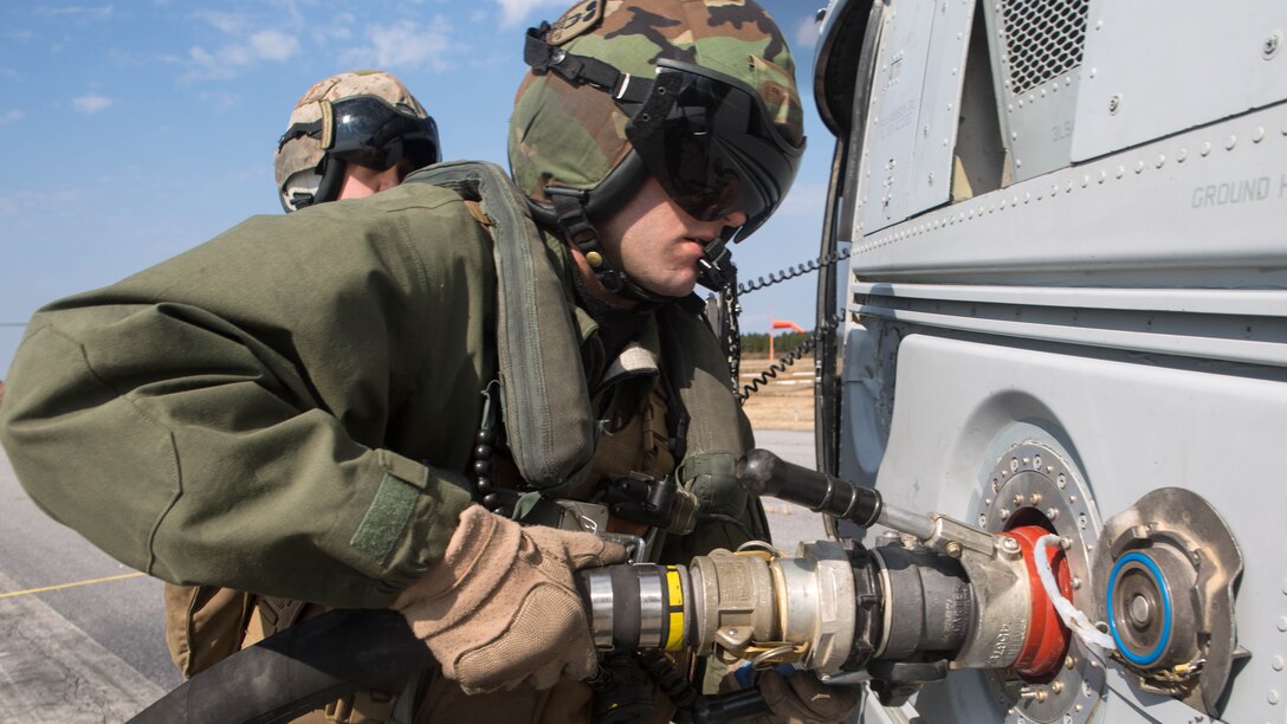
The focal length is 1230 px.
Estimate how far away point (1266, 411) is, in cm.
69.2
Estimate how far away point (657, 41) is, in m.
1.095
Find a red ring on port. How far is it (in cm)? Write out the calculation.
Pixel: (1042, 611)
Opposite edges: (1039, 525), (1043, 678)
Size in the image = sqrt((1043 - 1039)^2 + (678 - 525)^2) = 153 px
True size: about 11.0 cm
Distance = focal length * true size / size in the image = 1230 * 11.0 / 153 = 88.4 cm
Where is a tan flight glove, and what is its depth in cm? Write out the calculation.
Pixel: (506, 603)
Opposite edges: (413, 628), (625, 560)
Size in the image = sqrt((625 - 413)^2 + (628 - 560)^2) = 223 px
True size: about 15.0 cm
Distance = focal length * true size / size in the image = 1230 * 15.0 / 223 = 82.7 cm
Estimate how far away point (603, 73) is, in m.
1.091
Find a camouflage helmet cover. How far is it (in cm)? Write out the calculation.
Pixel: (318, 109)
Opposite edges: (273, 165), (392, 75)
Size in the image = sqrt((392 - 273)^2 + (165 - 75)^2) = 149 px
True size: about 24.3 cm
Distance = focal length * true size / size in the image = 1230 * 24.3 / 149 = 200.6 cm
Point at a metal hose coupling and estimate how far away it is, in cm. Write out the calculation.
Pixel: (741, 606)
Opposite edges: (588, 603), (874, 608)
Size in the image = sqrt((874 - 588)^2 + (608 - 603)^2) = 286 px
True size: about 20.0 cm
Distance = focal length * true size / size in the image = 1230 * 20.0 / 286 = 86.0 cm
